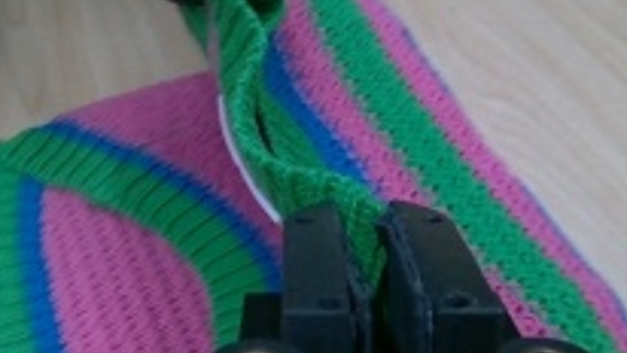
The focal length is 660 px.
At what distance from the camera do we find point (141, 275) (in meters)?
0.19

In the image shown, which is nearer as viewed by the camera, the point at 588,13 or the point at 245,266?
the point at 245,266

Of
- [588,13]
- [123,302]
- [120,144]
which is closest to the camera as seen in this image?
[123,302]

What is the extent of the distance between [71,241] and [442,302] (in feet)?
0.48

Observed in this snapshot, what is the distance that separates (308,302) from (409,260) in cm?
1.8

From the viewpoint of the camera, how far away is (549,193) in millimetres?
215

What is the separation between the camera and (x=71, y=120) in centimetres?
22.3

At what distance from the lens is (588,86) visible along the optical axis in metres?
0.25

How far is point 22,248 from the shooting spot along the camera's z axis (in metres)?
0.19

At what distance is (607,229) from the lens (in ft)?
0.68

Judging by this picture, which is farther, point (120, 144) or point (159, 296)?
point (120, 144)

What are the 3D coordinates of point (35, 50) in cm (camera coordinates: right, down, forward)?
(-10.4, -4.7, 24.7)

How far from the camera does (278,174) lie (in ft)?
0.41

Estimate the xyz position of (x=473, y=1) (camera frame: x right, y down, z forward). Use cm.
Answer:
(6.6, -7.2, 27.6)

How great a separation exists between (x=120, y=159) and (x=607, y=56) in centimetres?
18.6

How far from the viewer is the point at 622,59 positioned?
0.847 ft

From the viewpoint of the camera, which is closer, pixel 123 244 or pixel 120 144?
pixel 123 244

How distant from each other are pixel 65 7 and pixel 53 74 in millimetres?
38

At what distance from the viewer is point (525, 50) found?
0.26 m

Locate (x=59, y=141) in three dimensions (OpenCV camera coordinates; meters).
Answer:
(-0.083, -0.011, 0.217)

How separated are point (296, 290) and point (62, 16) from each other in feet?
0.71

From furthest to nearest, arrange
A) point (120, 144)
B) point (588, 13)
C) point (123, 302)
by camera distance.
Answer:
point (588, 13)
point (120, 144)
point (123, 302)

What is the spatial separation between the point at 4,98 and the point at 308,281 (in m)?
0.19
